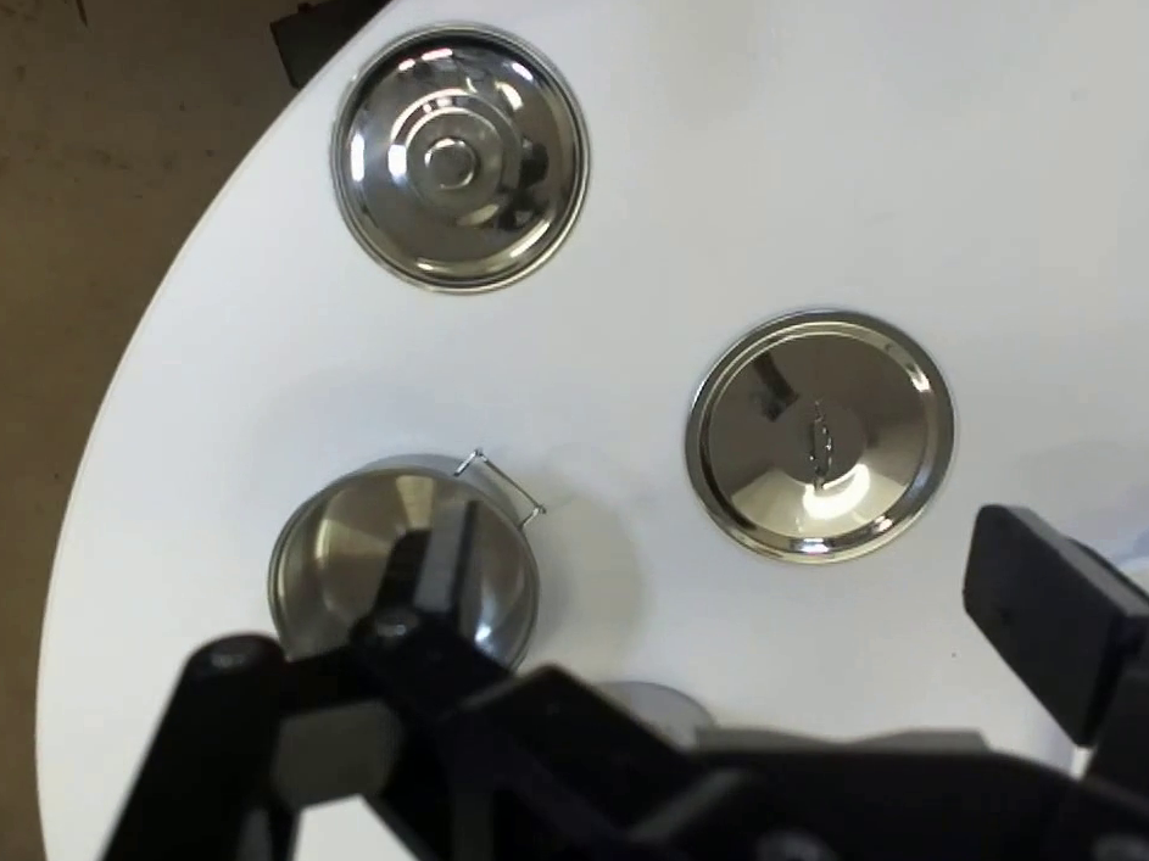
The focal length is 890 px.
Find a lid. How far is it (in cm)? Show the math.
Location: (820, 424)
Opposite edges: (739, 542), (897, 332)
Size in the image = √((897 - 739)² + (542 - 332)²) = 263 px
Physical size ≈ 10.0 cm
Distance = focal length × physical size / size in the image = 890 × 10.0 / 263 = 33.8 cm
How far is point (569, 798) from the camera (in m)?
0.08
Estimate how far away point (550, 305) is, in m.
0.34
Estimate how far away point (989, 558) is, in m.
0.15
